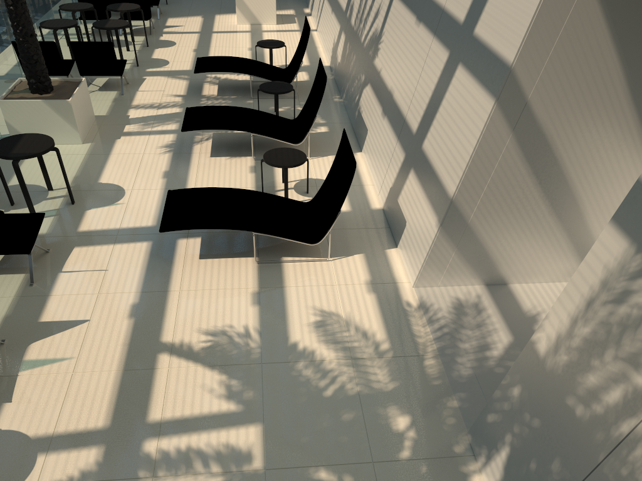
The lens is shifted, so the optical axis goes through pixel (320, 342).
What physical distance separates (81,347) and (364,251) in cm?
321

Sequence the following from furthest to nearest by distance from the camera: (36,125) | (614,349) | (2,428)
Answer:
(36,125) → (2,428) → (614,349)

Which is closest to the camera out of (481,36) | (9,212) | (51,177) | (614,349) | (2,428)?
(614,349)

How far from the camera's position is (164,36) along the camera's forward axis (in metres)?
12.8

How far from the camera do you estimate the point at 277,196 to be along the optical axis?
6536 millimetres

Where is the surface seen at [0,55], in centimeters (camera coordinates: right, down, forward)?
(-554, -497, 947)

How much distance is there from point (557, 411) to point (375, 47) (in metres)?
6.96

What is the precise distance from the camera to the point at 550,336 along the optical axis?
3529mm

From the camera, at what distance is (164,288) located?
5.70m

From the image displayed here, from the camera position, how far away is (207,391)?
466 centimetres

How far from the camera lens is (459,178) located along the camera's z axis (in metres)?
5.06

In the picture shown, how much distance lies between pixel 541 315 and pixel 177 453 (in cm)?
379

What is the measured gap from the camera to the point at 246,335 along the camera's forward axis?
5206 millimetres

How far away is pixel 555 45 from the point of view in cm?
433

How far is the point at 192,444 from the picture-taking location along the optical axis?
13.9 ft

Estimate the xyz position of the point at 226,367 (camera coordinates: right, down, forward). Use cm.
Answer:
(-85, 23, 488)

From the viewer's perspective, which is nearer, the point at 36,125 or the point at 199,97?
the point at 36,125

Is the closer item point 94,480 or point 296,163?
point 94,480

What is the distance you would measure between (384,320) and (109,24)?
9.10m

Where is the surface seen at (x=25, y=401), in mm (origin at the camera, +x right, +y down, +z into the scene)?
(-2445, 489, 4522)

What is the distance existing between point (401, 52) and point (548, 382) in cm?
539

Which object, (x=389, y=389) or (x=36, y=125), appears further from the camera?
(x=36, y=125)

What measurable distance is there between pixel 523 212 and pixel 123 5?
35.1ft
